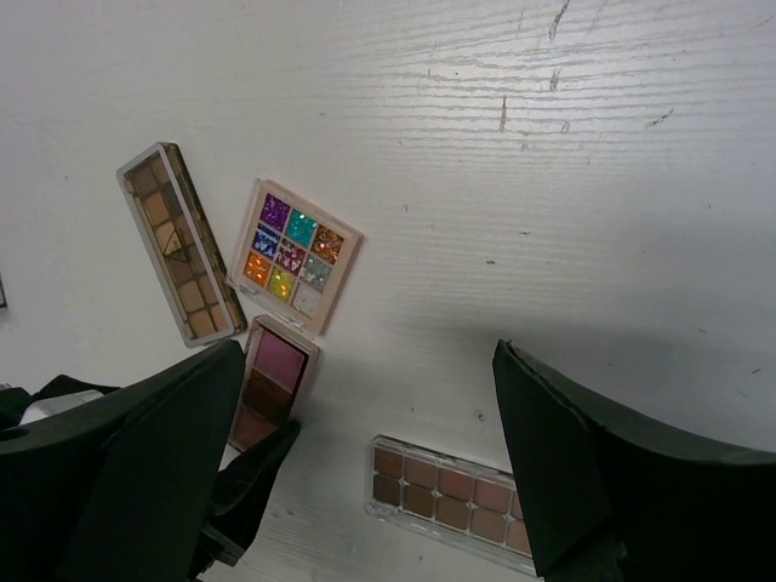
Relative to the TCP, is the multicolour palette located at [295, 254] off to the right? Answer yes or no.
no
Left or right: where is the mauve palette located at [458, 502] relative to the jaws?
right
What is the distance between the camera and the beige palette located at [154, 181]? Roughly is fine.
31 cm
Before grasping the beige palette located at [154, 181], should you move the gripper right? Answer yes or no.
no
